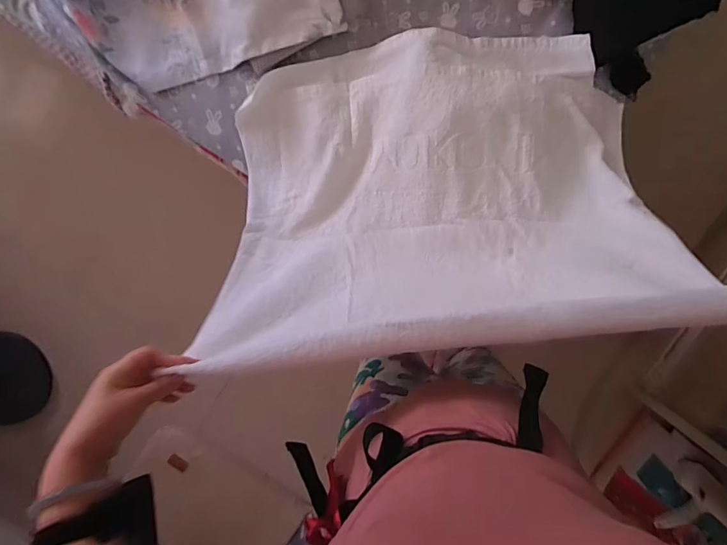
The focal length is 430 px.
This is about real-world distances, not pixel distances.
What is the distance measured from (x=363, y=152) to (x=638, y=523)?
1.256m

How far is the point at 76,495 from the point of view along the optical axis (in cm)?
42.6

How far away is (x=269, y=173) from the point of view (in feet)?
2.717

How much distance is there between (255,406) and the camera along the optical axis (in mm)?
1507

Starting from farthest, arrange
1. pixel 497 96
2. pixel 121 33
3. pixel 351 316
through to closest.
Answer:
pixel 121 33 → pixel 497 96 → pixel 351 316

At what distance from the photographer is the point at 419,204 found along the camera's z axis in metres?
0.742

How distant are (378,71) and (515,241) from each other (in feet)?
1.252

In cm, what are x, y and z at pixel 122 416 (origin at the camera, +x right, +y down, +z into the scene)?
(-24.7, 14.9, 47.3)

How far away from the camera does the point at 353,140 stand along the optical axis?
77.6 cm

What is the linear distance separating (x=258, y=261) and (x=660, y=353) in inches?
43.11

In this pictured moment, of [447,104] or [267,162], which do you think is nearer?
[447,104]

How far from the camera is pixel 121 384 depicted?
1.551ft

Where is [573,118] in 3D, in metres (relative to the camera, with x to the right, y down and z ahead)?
(0.380, -0.278, 0.753)

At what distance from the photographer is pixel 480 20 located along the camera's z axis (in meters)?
0.768

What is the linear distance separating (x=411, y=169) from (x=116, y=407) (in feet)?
1.762

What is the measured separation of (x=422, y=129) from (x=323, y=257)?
0.276 m

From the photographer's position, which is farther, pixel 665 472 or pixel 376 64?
pixel 665 472

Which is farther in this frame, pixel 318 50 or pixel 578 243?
pixel 318 50

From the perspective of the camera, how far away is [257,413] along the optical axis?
1505 mm

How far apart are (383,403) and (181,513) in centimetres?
109.7

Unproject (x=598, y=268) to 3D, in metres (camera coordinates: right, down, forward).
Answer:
(0.361, -0.005, 0.636)

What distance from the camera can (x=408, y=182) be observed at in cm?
74.9

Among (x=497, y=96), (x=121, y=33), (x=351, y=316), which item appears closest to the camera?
(x=351, y=316)
